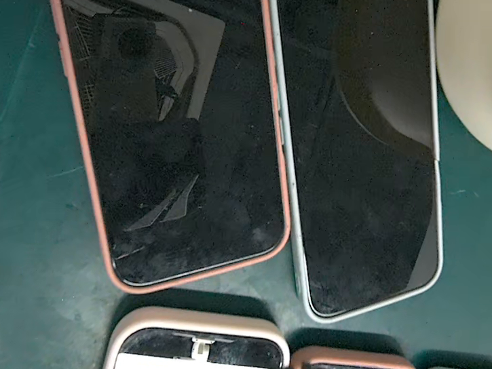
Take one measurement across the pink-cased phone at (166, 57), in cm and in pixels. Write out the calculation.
Physical span ≈ 7.6 cm
Opposite edges: (65, 74), (273, 41)
Apparent span = √((273 − 65)² + (74 − 41)²) = 211 px
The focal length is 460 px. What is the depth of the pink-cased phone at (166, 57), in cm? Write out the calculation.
Depth = focal length × physical span ÷ apparent span = 460 × 7.6 ÷ 211 = 16.6 cm
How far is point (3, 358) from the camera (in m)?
0.168
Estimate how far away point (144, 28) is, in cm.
16.5
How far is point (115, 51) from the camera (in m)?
0.163
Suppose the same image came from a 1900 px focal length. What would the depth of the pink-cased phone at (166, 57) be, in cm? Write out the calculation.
Depth = focal length × physical span ÷ apparent span = 1900 × 7.6 ÷ 211 = 68.4 cm
